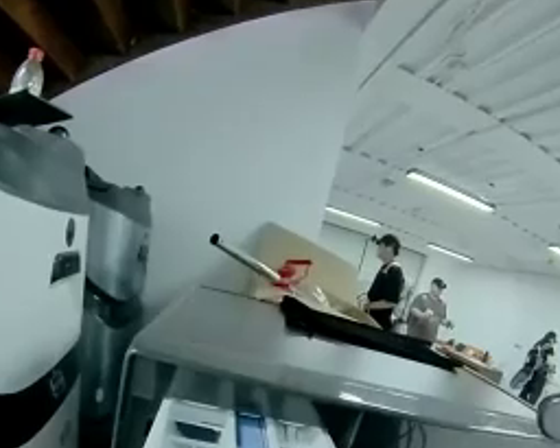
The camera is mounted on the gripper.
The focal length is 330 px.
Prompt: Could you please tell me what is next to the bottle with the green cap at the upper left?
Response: The bottle's cap is actually red, and the bottle is by a flat black surface.

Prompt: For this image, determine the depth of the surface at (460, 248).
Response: About 5.14 metres.

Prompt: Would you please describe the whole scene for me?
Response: A smooth grey table stands in the middle of the view, with an open cardboard box, a tube-like object, something red and a long black item on it. Large grey and white equipment is on the left, with a clear bottle with a red cap above it. In the background, people stand in a bright room with a white ceiling and long strip lights.

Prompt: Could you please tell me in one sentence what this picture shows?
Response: It shows a tilted view of a bright workspace with a shiny grey table holding a cardboard box and other items, large grey and white equipment on the left, and people in the background.

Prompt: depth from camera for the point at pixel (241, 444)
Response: About 0.22 metres.

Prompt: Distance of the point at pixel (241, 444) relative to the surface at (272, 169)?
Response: About 1.57 metres.

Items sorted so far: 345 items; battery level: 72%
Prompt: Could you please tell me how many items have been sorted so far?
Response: 345 items

